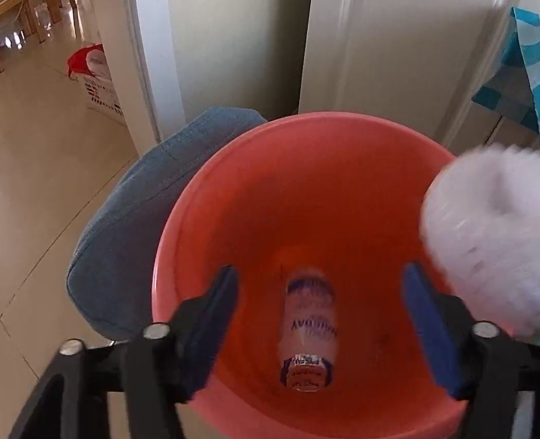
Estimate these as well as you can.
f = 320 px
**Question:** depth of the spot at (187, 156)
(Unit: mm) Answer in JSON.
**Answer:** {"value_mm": 242}

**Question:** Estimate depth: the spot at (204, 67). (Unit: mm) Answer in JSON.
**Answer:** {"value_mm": 490}

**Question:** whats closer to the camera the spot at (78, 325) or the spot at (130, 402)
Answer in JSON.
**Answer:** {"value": "spot at (130, 402)"}

